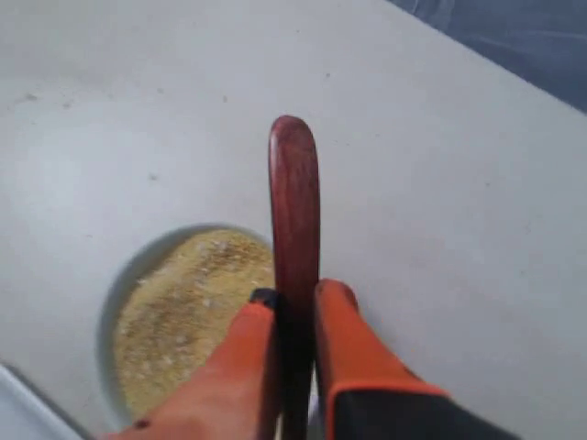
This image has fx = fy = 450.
The estimated depth of the spot at (407, 48) from the camera is thirty-five centimetres.
The estimated depth of the spot at (130, 301) from the camera is twenty-five centimetres.
The estimated depth of the spot at (260, 328) from the camera is nine centimetres.
The estimated depth of the spot at (467, 105) from the camera is thirty-three centimetres.
The estimated depth of the spot at (527, 34) from the camera is forty-four centimetres.
